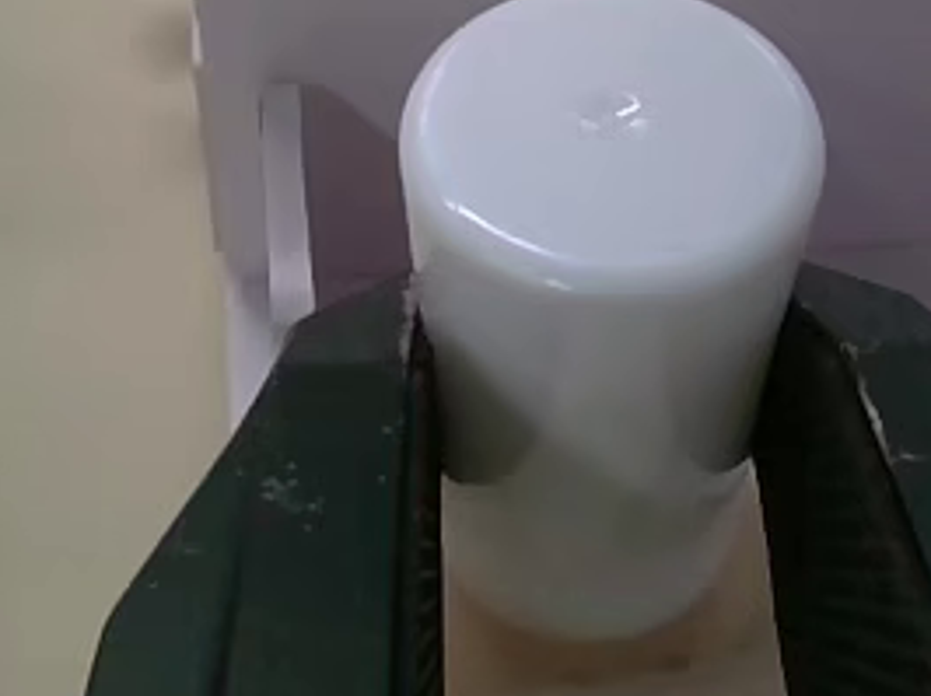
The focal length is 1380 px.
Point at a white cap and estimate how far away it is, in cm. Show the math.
Pixel: (607, 215)
Edges: (421, 314), (782, 314)
Size in pixels = 782 - 421 = 361 px
True size ≈ 2.2 cm
Depth = focal length × true size / size in pixels = 1380 × 2.2 / 361 = 8.4 cm
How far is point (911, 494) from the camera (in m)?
0.068
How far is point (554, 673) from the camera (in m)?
0.101
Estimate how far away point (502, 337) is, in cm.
8.1
